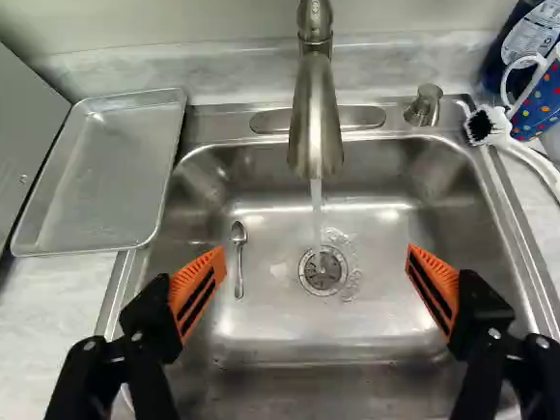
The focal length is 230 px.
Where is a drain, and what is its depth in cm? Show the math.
Pixel: (322, 282)
Edges: (299, 278), (347, 264)
Span in the image = sqrt((347 - 299)^2 + (278 - 264)^2) = 50 px
Physical span: about 11.6 cm
Depth = focal length * physical span / span in the image = 230 * 11.6 / 50 = 53.4 cm
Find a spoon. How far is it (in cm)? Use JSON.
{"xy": [238, 232], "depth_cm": 56.0}
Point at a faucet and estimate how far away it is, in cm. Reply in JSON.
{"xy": [316, 144], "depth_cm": 19.4}
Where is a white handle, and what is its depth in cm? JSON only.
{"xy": [537, 57], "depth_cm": 32.4}
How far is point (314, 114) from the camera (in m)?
0.195
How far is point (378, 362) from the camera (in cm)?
43.9
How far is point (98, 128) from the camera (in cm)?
45.4
